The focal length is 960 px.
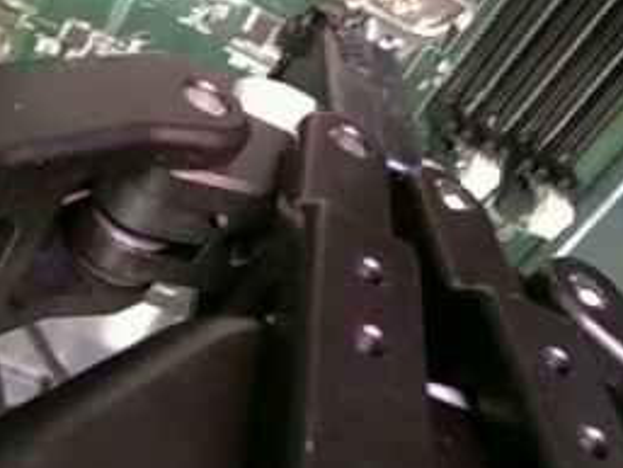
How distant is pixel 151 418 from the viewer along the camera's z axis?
0.251 ft

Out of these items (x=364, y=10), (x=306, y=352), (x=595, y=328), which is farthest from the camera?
(x=364, y=10)

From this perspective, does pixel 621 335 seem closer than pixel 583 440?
No

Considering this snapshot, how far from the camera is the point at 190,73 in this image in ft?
0.389

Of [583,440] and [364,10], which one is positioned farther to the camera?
[364,10]

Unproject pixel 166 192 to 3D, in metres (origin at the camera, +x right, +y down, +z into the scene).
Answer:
(-0.017, -0.005, 0.110)

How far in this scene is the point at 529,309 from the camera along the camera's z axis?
107mm

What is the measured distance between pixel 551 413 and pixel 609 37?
0.448 ft

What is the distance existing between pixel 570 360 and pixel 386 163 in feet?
0.120

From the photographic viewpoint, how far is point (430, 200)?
0.416 feet

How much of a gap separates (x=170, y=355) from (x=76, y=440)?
0.048 feet

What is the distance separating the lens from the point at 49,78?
0.338 ft

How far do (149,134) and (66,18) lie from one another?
114 mm

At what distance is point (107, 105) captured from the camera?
4.10 inches

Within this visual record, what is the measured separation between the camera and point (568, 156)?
22.6 centimetres

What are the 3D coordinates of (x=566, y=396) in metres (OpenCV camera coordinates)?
(0.024, 0.015, 0.095)

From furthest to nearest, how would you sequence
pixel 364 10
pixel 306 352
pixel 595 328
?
pixel 364 10 → pixel 595 328 → pixel 306 352

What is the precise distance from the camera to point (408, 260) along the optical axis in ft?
0.340

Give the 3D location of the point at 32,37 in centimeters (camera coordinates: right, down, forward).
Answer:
(-6.2, -4.4, 20.9)

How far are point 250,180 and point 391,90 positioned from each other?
0.148 feet

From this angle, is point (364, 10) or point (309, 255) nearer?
point (309, 255)

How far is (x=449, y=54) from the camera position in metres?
0.213

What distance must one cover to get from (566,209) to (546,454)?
142 mm
